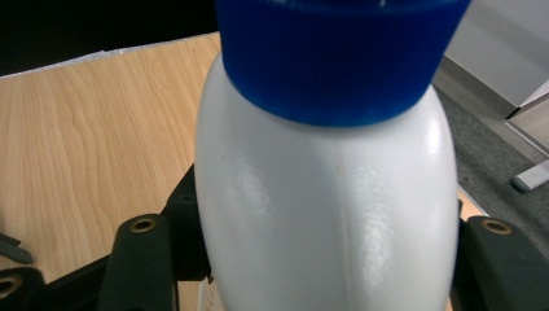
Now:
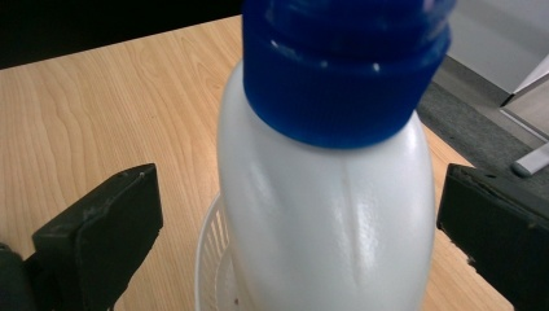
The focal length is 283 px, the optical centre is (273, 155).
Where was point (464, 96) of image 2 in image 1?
[470, 106]
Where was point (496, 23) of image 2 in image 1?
[507, 36]
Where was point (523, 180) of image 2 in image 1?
[522, 195]
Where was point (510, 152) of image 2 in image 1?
[512, 166]
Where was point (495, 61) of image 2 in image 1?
[503, 73]
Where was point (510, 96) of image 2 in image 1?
[517, 109]
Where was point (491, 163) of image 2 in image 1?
[491, 176]
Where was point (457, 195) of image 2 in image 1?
on the gripper
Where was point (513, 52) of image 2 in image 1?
[522, 66]
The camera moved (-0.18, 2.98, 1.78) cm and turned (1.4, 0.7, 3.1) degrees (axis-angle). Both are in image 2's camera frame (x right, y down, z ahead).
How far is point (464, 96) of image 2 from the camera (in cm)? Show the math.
In image 1: (470, 106)
Lens distortion: small
Corrected for the turn = (470, 106) rotated by (-1.4, -0.7, -3.1) degrees = (461, 103)
Disparity in y = 103 - 96 = 7 px, too small to triangulate
Estimated depth ~ 126.8 cm
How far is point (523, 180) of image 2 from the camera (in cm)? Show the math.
In image 1: (522, 195)
Lens distortion: small
Corrected for the turn = (522, 195) rotated by (-1.4, -0.7, -3.1) degrees = (519, 188)
Disparity in y = 188 - 180 = 8 px, too small to triangulate
Estimated depth ~ 100.9 cm
